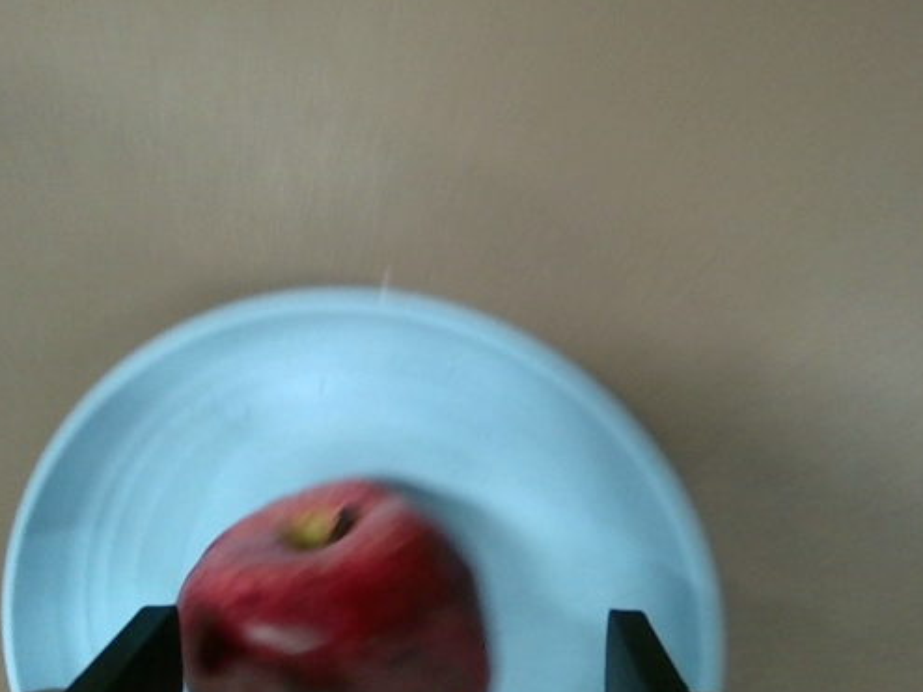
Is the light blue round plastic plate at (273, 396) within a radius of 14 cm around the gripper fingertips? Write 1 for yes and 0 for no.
1
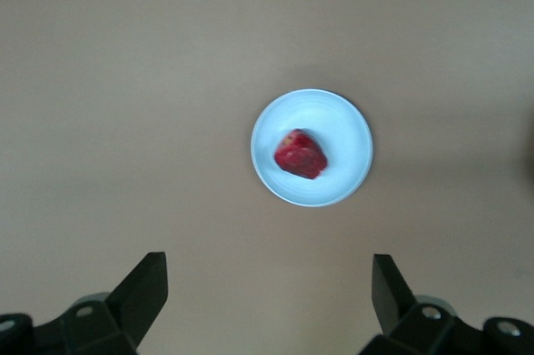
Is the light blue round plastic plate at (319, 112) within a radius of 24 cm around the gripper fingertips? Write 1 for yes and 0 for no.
0
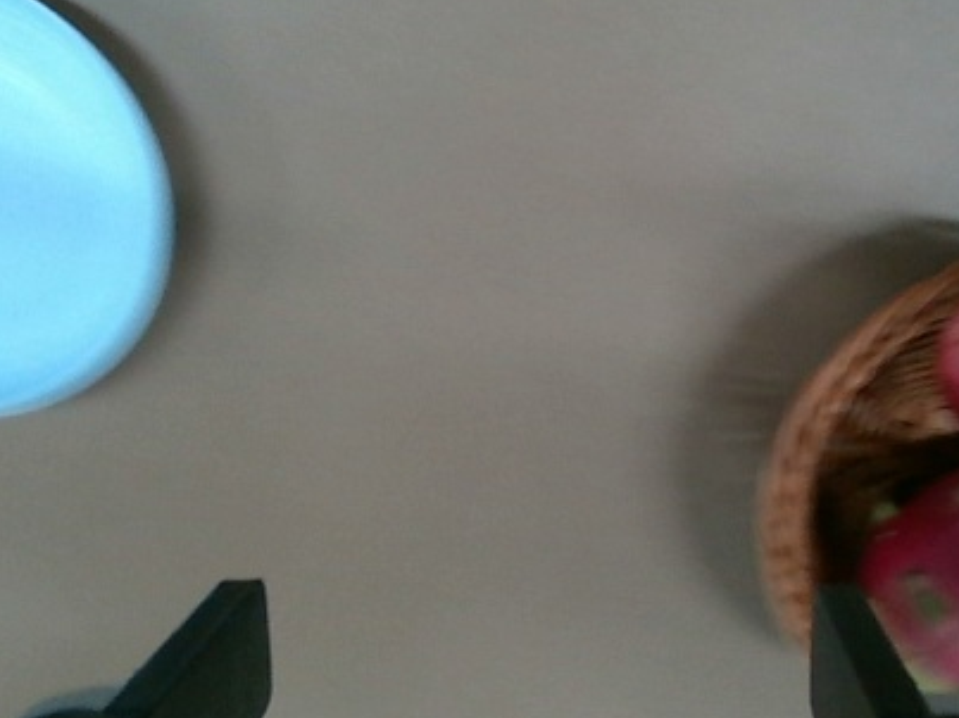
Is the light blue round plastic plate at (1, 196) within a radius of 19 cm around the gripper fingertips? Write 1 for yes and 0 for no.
0
